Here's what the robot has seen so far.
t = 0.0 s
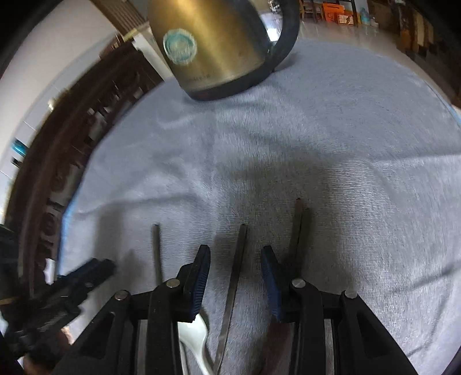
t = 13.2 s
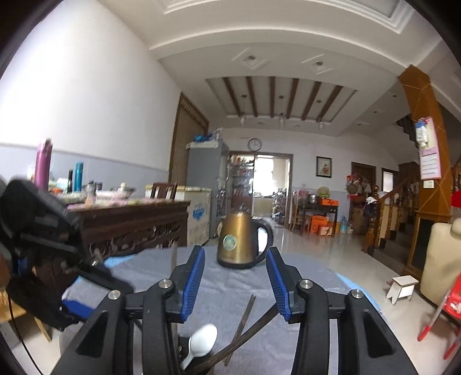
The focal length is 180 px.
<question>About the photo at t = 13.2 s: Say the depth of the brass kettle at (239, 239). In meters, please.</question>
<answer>0.602 metres</answer>
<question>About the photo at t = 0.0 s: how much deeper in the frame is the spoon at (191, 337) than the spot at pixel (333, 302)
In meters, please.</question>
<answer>0.048 metres</answer>
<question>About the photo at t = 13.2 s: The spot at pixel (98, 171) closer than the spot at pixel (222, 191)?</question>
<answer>yes</answer>
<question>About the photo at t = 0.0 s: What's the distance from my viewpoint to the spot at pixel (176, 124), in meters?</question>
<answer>0.229 metres</answer>
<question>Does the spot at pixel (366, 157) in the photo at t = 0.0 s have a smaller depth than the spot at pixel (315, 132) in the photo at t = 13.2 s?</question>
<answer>yes</answer>
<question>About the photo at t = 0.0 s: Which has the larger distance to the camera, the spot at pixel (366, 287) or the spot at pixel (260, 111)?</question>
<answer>the spot at pixel (260, 111)</answer>
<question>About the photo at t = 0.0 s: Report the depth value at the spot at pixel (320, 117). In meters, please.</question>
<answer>0.146 metres</answer>
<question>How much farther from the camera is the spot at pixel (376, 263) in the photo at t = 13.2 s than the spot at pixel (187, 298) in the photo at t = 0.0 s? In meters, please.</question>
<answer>1.777 metres</answer>
